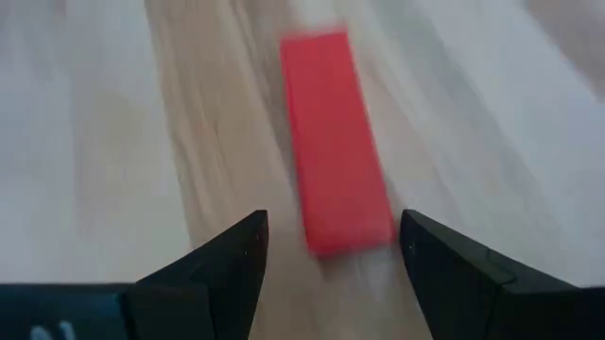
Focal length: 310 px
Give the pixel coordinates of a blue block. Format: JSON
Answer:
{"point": null}
Could you estimate how far the spot at pixel (473, 148) is from the camera (centimetres)? Format: JSON
Answer:
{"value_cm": 12.6}
From the camera, how far is the spot at pixel (220, 33) (centimetres)? Format: JSON
Answer:
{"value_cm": 15.9}
How far back from the lens is the oblong red block (centimetres)? Format: JSON
Answer:
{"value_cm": 11.7}
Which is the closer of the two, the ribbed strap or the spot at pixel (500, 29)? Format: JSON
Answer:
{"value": null}
